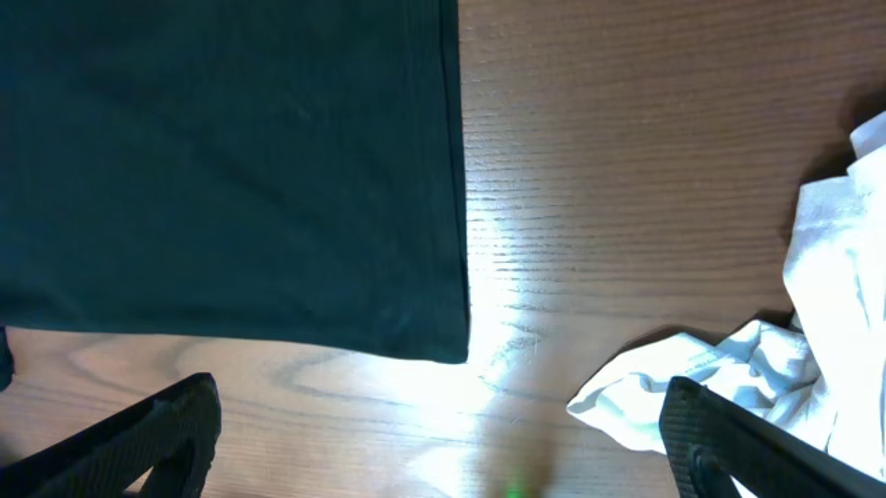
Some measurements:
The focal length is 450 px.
<question>Should the gripper move to the right or to the left in order to pull away from the dark fabric at column 231, row 161?
Options: right | left</question>
<answer>right</answer>
<question>Horizontal position check: is the dark fabric at column 231, row 161 right or left of the cloth at column 800, row 378 in the image?
Options: left | right</question>
<answer>left</answer>
<question>Would advancing the gripper 8 centimeters along its pointing direction carry the fingertips beyond the point level with the dark fabric at column 231, row 161?
Options: Yes | No</question>
<answer>No</answer>
<question>Does forward motion of 7 centimeters put the gripper's fingertips on the far side of the point level with the cloth at column 800, row 378?
Options: No | Yes</question>
<answer>No</answer>
